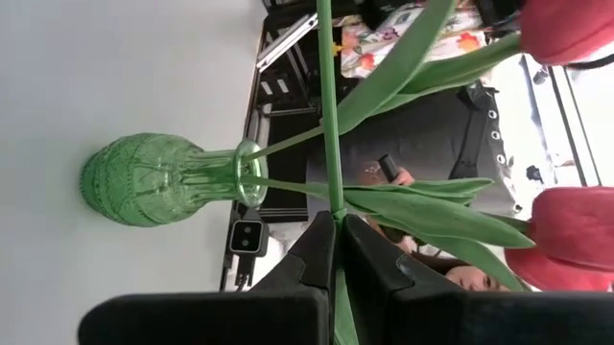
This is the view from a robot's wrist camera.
depth from camera for the point at (442, 192)
The camera is 15.8 cm from the point at (442, 192).
Say whether the point at (140, 117) is located less than 20 cm from the camera that shot this.
no
Based on this photo, what's the distance between the point at (446, 137) and the point at (110, 206)?
Around 207.9 cm.
depth from camera for the point at (71, 278)
About 22.6 cm.
Estimate the distance that separates the point at (71, 278) and the point at (299, 23).
Approximately 52.5 cm.
